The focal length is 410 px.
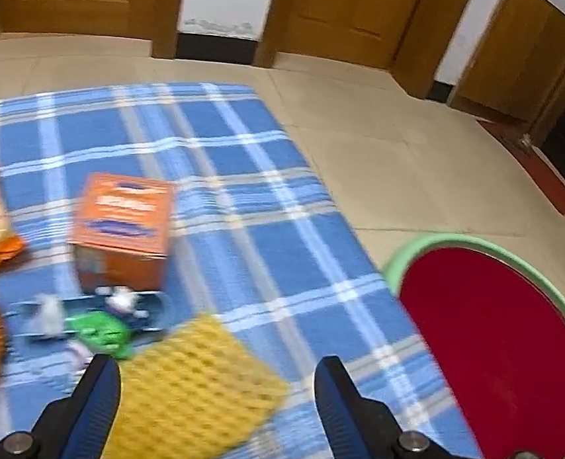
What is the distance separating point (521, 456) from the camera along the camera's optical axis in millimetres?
67

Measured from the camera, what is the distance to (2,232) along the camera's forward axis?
7.01 inches

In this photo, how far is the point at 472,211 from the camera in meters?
1.473

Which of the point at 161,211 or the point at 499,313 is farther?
the point at 499,313

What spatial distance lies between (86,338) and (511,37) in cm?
247.9

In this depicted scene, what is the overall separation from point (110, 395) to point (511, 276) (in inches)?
15.46

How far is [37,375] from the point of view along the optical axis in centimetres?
15.4

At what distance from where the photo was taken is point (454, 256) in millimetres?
369

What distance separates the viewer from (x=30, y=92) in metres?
1.217

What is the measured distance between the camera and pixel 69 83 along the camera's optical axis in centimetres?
130.8

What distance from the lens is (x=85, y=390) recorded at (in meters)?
0.085

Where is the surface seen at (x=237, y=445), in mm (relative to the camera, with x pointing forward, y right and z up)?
(162, -18, -96)

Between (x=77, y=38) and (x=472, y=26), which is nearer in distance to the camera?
(x=77, y=38)

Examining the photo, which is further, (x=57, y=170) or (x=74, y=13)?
(x=74, y=13)

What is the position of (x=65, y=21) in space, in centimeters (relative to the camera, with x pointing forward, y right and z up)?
(153.8, -97.5, 101.2)

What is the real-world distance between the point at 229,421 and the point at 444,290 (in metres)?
0.309

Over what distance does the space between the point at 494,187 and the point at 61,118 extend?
182.1 cm
